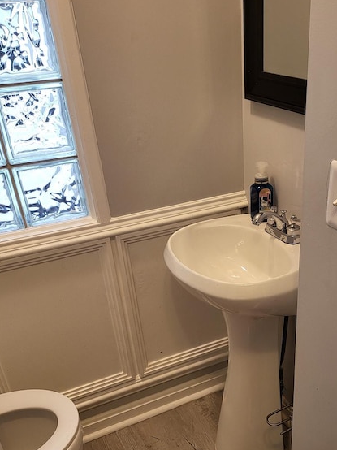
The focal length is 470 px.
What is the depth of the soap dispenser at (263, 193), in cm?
153.0
